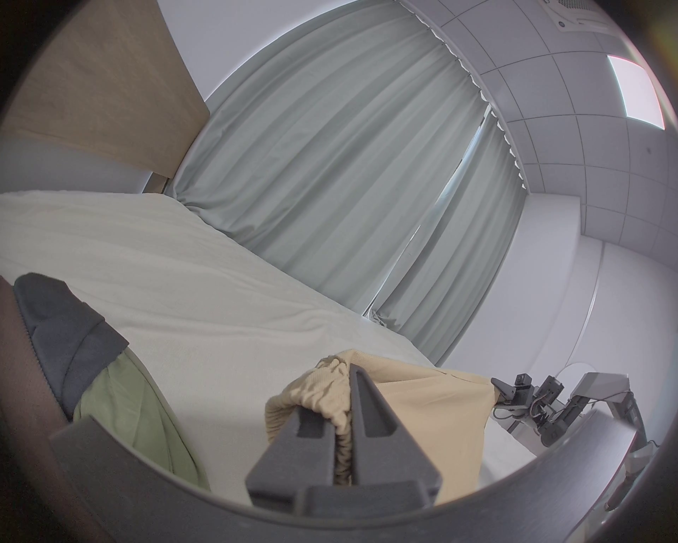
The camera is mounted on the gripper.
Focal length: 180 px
<question>Please report the distance between the lens and pixel [297, 274]. Report lengths in millimetres.</question>
<answer>Approx. 1073 mm.</answer>
<question>Let me know the depth of pixel [254, 272]. Report lengths in millimetres.</question>
<answer>Approx. 667 mm.</answer>
<question>Give me the direct distance from pixel [351, 345] to pixel [254, 272]. Report lengths in millimetres.</question>
<answer>Approx. 455 mm.</answer>
<question>Pixel [468, 261] vs pixel [351, 345], which is nearer the lens?</question>
<answer>Pixel [351, 345].</answer>
<question>Tell me how far into the scene pixel [184, 282] sits, measured from the camera. Report lengths in millimetres.</question>
<answer>Approx. 302 mm.</answer>
<question>depth check: pixel [394, 227] vs pixel [444, 291], which is farther</question>
<answer>Pixel [444, 291].</answer>
